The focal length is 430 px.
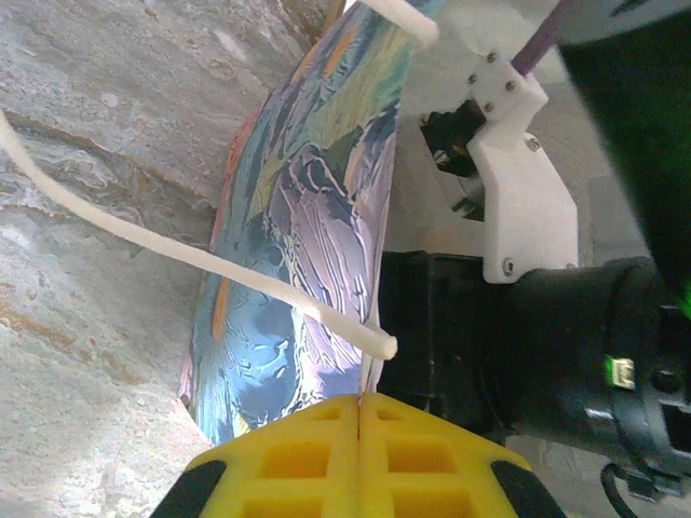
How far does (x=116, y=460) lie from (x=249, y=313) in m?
0.207

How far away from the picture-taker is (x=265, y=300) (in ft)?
0.479

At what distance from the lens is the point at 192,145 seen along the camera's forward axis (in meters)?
0.335

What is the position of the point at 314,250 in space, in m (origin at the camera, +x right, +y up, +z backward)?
(-0.010, 0.002, -0.116)

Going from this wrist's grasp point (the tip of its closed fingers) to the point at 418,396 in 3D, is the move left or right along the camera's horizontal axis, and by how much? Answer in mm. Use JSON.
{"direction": "right", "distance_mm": 19}

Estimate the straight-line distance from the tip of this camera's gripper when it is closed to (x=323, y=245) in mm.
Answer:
44

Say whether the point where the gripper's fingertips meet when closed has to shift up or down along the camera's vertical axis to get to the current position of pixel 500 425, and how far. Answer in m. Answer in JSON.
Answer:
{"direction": "down", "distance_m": 0.018}

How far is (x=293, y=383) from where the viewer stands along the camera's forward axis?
126mm

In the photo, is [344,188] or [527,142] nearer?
[344,188]

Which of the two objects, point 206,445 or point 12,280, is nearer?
point 12,280

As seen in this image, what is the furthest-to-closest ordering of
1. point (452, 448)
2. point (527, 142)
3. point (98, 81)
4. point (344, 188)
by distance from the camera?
point (98, 81), point (527, 142), point (344, 188), point (452, 448)

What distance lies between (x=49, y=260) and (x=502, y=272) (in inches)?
11.17

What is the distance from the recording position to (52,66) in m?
0.290

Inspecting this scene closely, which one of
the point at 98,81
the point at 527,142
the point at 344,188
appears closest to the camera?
the point at 344,188

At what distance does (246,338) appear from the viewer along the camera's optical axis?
159 mm

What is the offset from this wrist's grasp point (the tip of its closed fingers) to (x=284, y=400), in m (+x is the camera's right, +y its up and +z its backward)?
(-0.022, -0.008, -0.037)

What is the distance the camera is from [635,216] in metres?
0.073

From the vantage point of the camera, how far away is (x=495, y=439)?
134 mm

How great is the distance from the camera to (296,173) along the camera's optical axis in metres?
0.133

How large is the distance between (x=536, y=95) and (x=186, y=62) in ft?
0.992

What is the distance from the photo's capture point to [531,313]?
0.124 m

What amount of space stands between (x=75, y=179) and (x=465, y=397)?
293 millimetres

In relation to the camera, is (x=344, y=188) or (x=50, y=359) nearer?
(x=344, y=188)

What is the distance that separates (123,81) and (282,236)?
0.265 m

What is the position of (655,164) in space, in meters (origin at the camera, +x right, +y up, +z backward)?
(0.044, 0.014, -0.061)

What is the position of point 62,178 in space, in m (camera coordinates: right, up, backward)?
(-0.196, 0.055, -0.285)

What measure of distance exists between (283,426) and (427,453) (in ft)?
0.082
